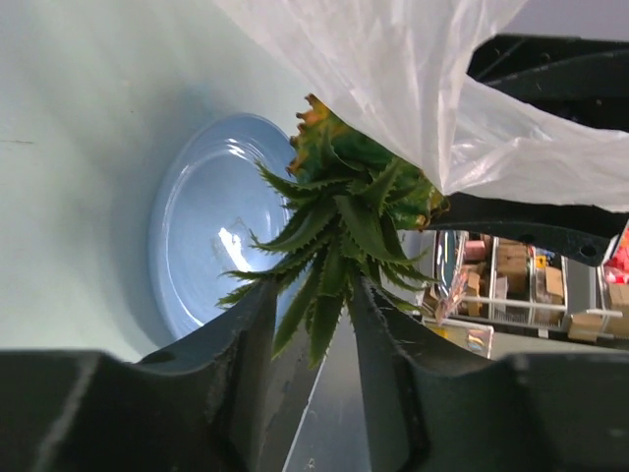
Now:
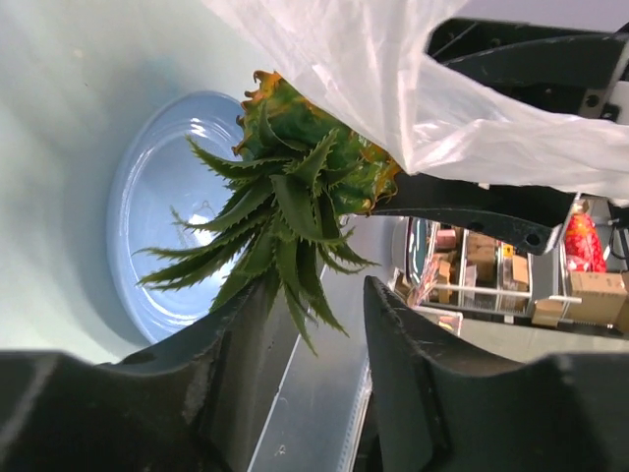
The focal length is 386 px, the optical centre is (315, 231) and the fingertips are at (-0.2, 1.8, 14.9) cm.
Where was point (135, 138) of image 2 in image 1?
[176, 157]
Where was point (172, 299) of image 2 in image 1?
[207, 312]
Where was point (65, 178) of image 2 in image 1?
[112, 195]
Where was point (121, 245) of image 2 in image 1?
[161, 260]
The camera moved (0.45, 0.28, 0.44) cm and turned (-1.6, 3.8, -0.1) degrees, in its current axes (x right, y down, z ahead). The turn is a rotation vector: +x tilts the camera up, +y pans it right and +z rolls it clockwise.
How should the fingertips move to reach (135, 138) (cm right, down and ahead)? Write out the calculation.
Match in image 1: (176, 157)
Lens distortion: small
Corrected for the turn = (176, 157) rotated by (1.6, -3.8, 0.1) degrees = (146, 143)
Shift in x = 146 − 135 = 11 px
Pixels from centre = 146 − 315 = -169 px
Depth = (focal length × move right − pixels from centre × move ahead) / shift = (386 × 0.45 − (-169) × 0.44) / 11 = (173.7 − (-74.36)) / 11 = 248.06 / 11 = 22.6 cm
Right of the camera = (x − centre x) × depth / focal length = (135 − 315) × 22.6 / 386 = -10.5 cm
Down from the camera = (y − centre y) × depth / focal length = (138 − 231) × 22.6 / 386 = -5.4 cm
Offset = (right, down, depth) − fingertips = (-10.5, -5.4, 22.6) − (-0.2, 1.8, 14.9) = (-10.3, -7.2, 7.7) cm
Between the fingers? no
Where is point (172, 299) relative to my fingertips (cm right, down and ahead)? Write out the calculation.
Match in image 1: (207, 312)
Lens distortion: small
Corrected for the turn = (207, 312) rotated by (1.6, -3.8, 0.1) degrees = (179, 302)
Shift in x = 179 − 172 = 7 px, too small to triangulate
Depth by eye ≈ 27.3 cm
Right of the camera = (x − centre x) × depth / focal length = (172 − 315) × 27.3 / 386 = -10.1 cm
Down from the camera = (y − centre y) × depth / focal length = (299 − 231) × 27.3 / 386 = 4.8 cm
Offset = (right, down, depth) − fingertips = (-10.1, 4.8, 27.3) − (-0.2, 1.8, 14.9) = (-9.9, 3.0, 12.4) cm
Between the fingers? no
